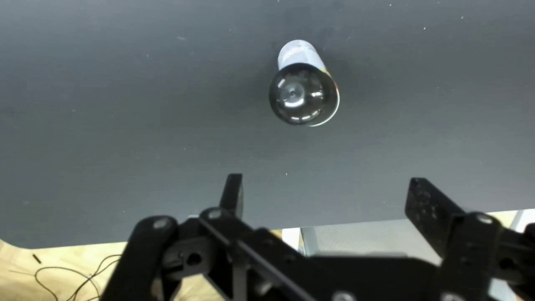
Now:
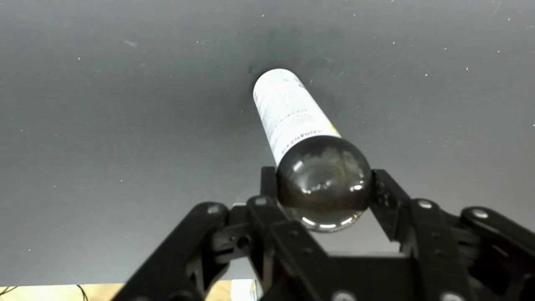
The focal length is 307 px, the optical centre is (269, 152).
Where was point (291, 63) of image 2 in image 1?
[306, 35]
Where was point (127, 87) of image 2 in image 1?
[181, 71]
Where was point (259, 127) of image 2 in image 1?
hidden
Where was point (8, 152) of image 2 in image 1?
[103, 132]
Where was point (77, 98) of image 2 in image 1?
[147, 84]
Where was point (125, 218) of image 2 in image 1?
[189, 178]
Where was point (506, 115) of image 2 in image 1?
[508, 55]
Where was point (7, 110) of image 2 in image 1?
[100, 100]
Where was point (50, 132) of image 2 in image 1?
[130, 113]
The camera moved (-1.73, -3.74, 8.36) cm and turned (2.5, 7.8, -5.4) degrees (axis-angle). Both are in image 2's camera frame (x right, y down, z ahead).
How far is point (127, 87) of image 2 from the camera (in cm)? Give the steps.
Match in image 1: (181, 71)
Lens distortion: small
Corrected for the turn = (181, 71) rotated by (-2.5, -7.8, 5.4) degrees = (143, 71)
Shift in x = 143 - 127 = 16 px
Pixels from centre = 143 - 269 = -126 px
Depth = (focal length × move right - pixels from centre × move ahead) / shift = (307 × (-1.73) - (-126) × 8.36) / 16 = (-531.11 - (-1053.36)) / 16 = 522.25 / 16 = 32.6 cm
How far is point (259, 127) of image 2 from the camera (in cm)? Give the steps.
Match in image 1: hidden, so can't triangulate
Estimated depth ≈ 35.4 cm
